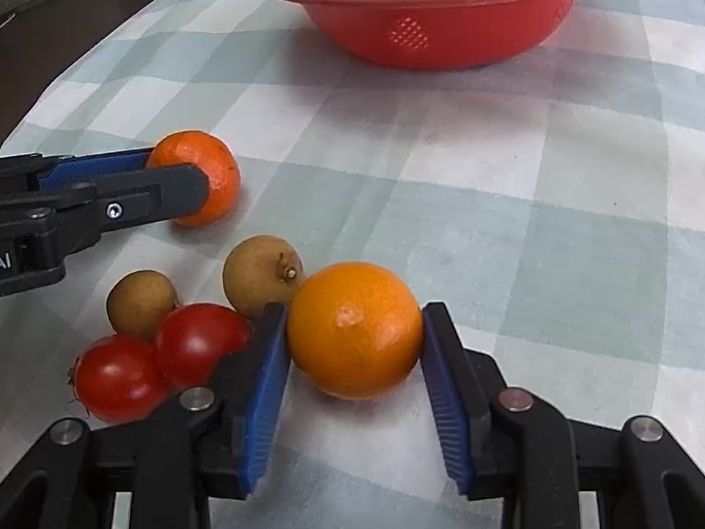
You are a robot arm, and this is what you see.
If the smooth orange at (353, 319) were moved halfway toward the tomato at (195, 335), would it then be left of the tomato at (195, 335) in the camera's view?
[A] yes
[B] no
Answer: B
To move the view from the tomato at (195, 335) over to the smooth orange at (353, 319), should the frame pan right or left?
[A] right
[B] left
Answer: A
